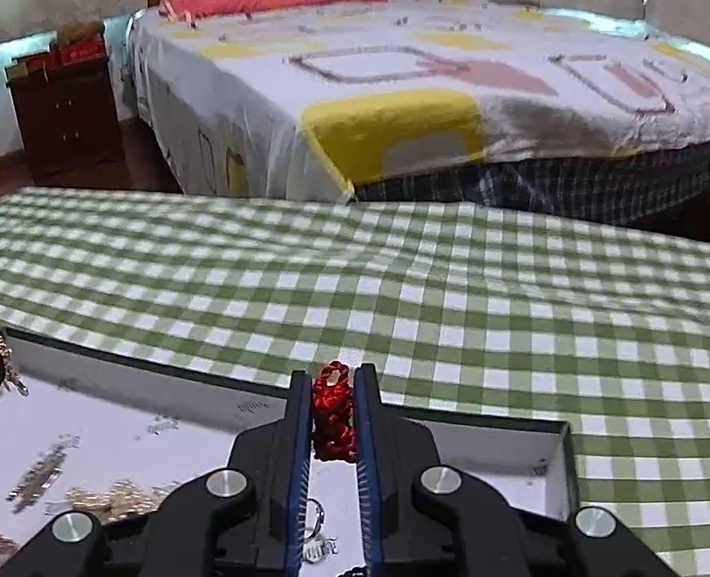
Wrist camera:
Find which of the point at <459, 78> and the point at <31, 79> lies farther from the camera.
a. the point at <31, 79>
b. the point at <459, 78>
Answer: a
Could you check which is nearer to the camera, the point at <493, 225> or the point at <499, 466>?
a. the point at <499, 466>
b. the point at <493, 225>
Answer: a
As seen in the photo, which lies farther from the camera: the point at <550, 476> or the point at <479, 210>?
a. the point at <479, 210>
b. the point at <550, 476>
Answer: a
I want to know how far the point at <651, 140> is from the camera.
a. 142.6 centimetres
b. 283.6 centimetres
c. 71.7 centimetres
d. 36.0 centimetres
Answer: c
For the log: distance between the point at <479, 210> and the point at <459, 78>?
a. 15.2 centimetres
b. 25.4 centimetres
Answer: b
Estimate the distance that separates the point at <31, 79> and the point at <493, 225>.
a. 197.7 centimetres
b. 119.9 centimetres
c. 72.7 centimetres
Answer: a
